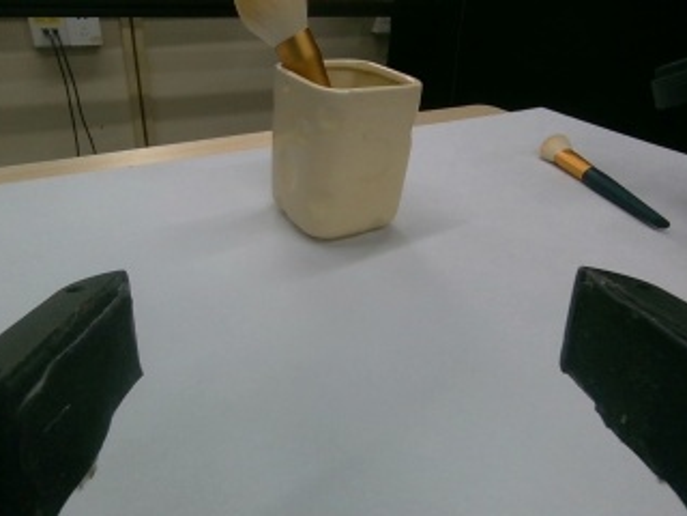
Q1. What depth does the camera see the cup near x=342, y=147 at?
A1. Looks like 295 mm.

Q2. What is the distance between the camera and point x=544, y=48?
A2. Somewhere near 1215 mm.

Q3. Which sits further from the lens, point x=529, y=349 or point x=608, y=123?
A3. That's point x=608, y=123.

